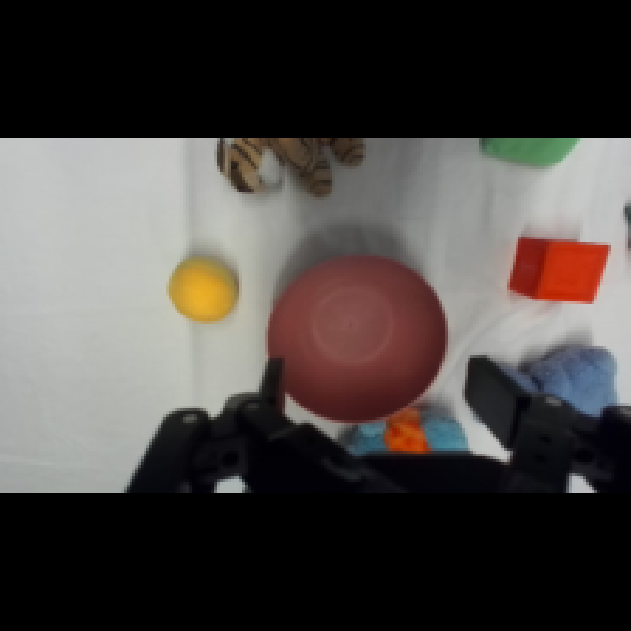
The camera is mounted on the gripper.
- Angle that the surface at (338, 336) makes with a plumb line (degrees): 88°
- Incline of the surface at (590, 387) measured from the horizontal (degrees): 9°
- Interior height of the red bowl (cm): 4.8 cm
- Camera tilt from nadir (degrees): 15°
